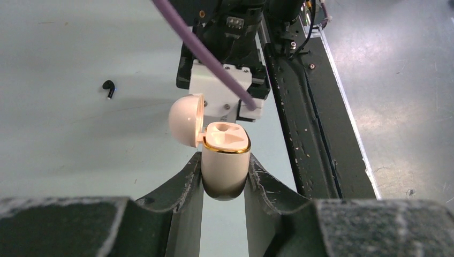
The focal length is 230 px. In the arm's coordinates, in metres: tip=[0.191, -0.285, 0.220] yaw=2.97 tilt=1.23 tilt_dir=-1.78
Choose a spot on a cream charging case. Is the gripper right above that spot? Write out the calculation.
Cream charging case: pixel (224, 140)
Where the gripper would land: (226, 158)
Gap right in the picture ≈ -0.005 m
Gap up in the picture ≈ -0.003 m
Picture right, in the arm's axes = (cos(yaw), sin(yaw)) = (cos(2.97), sin(2.97)) = (-0.985, 0.171)
Picture up, in the arm's axes = (-sin(yaw), cos(yaw)) = (-0.171, -0.985)
Move = gap right · picture right + gap up · picture up = -0.005 · (-0.985, 0.171) + (-0.003) · (-0.171, -0.985) = (0.005, 0.002) m
Target = tip + move = (0.191, -0.285) + (0.005, 0.002) = (0.196, -0.283) m
Distance to move = √(0.005² + 0.002²) = 0.005 m
Lined up (within 0.02 m)? 0.005 < 0.02, so yes
